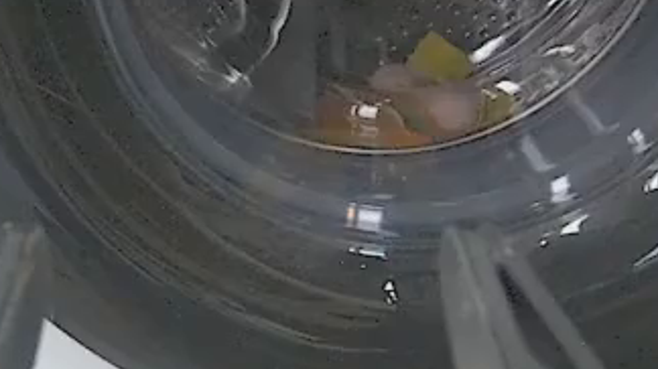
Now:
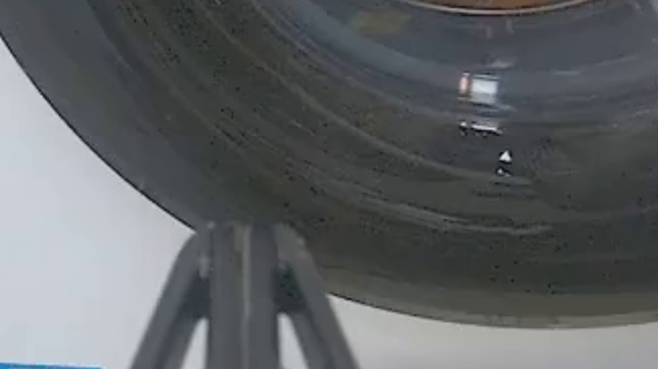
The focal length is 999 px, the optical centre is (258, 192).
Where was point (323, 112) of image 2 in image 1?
[225, 242]
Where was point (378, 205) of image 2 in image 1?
[278, 331]
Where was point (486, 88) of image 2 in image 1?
[371, 216]
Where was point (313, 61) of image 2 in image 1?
[215, 195]
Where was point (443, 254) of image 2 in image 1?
out of view
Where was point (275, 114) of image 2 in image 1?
[179, 244]
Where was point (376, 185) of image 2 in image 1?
[276, 311]
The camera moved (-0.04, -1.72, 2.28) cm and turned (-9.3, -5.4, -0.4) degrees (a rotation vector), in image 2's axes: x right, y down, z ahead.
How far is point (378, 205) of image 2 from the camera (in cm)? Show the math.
Same point in image 1: (278, 331)
Lens distortion: small
Corrected for the turn = (278, 331) rotated by (9.3, 5.4, 0.4) degrees = (372, 169)
Parallax in y = 169 - 205 = -36 px
Pixels from centre = 169 - 192 = -23 px
Depth = (focal length · move down - pixels from centre · move ahead) / parallax = (999 · (-1.72) - (-23) · 2.28) / (-36) = (-1718.28 - (-52.44)) / (-36) = -1665.84 / (-36) = 46.3 cm
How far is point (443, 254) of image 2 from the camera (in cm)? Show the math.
Same point in image 1: out of view, so can't triangulate
Depth by eye ≈ 47.3 cm
